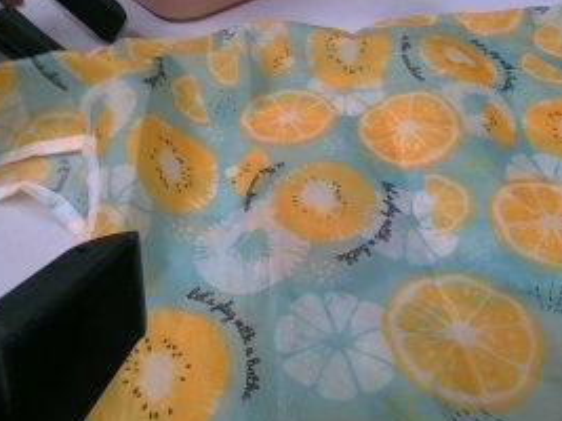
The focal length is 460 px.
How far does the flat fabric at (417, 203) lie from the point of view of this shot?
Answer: ~7.6 in
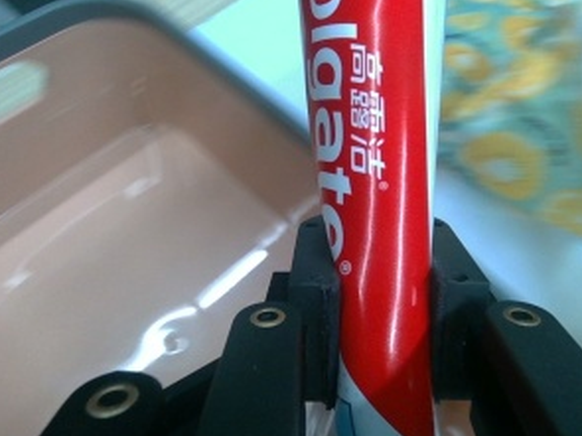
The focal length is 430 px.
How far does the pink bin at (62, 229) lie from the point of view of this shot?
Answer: ~10.3 in
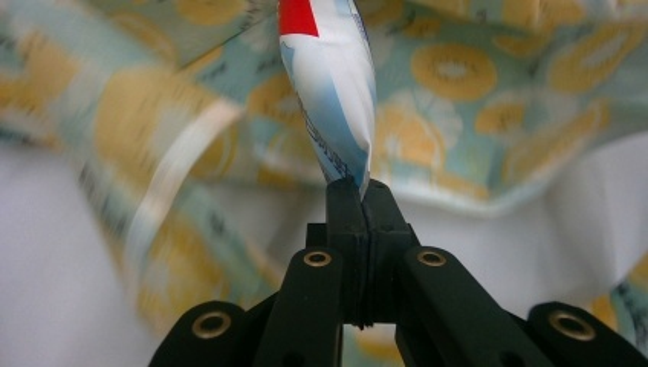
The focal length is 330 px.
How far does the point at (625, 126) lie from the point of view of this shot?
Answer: ~6.5 in
